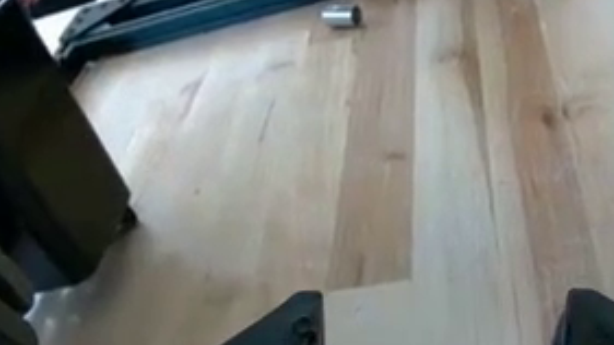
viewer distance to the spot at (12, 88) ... 0.351 meters
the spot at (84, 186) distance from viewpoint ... 0.391 meters
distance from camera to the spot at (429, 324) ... 0.316 meters
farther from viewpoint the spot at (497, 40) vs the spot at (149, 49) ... The spot at (149, 49)
